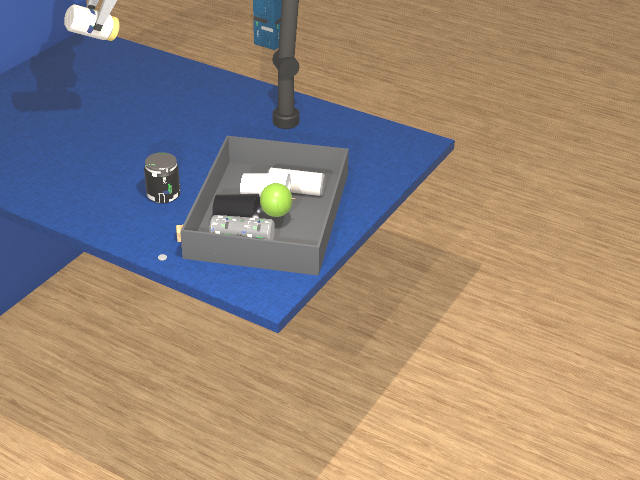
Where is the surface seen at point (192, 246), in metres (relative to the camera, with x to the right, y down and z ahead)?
(-0.274, 0.014, 2.224)

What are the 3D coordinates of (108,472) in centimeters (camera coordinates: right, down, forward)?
(-56.1, 61.7, 275.1)

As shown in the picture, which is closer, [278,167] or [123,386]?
[278,167]

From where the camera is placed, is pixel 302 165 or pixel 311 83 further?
pixel 311 83

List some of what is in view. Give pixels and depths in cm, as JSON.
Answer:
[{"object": "jar", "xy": [87, 22], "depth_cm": 233.7}, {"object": "can", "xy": [243, 226], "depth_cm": 222.1}]

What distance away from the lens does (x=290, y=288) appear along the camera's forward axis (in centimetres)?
217.4

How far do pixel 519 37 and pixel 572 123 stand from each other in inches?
31.74

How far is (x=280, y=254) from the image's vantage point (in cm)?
219.5

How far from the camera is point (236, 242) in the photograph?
219.6 centimetres

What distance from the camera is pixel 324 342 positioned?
3.17 m

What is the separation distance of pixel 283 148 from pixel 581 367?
3.987 feet

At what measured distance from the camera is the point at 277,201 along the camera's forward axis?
228.0cm

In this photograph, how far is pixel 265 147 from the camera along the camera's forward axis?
8.252 ft

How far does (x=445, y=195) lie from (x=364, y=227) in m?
1.52

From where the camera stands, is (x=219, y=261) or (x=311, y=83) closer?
(x=219, y=261)

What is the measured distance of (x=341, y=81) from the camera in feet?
14.85

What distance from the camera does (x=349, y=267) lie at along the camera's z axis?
347.4 centimetres

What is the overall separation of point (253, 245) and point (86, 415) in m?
1.01
